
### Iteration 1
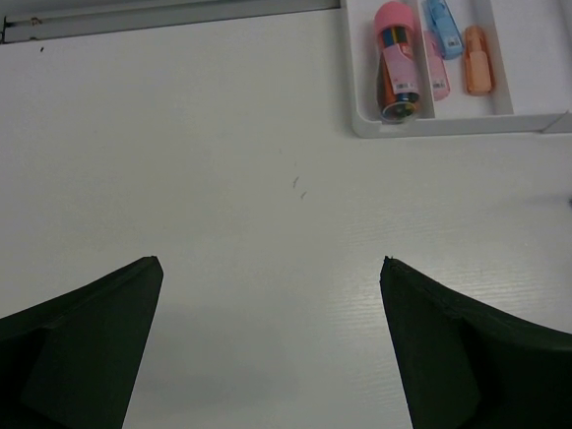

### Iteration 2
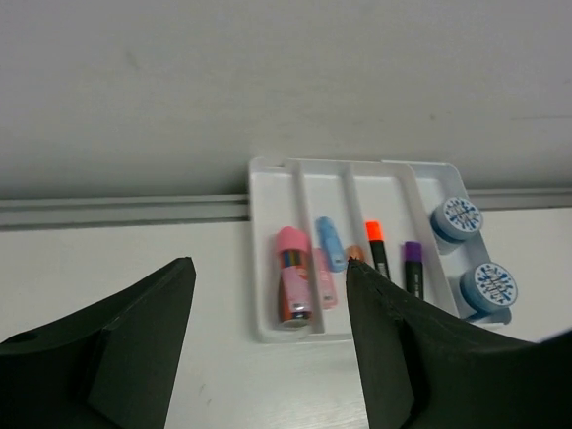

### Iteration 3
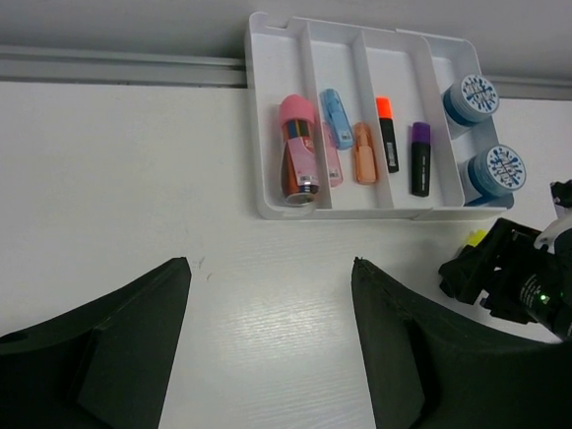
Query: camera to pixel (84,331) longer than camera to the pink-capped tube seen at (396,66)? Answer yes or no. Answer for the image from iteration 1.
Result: no
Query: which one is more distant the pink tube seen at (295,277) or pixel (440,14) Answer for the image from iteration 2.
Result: the pink tube seen at (295,277)
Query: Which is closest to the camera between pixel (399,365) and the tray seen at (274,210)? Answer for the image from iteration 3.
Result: pixel (399,365)
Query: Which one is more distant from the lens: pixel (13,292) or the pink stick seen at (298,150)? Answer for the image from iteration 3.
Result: the pink stick seen at (298,150)
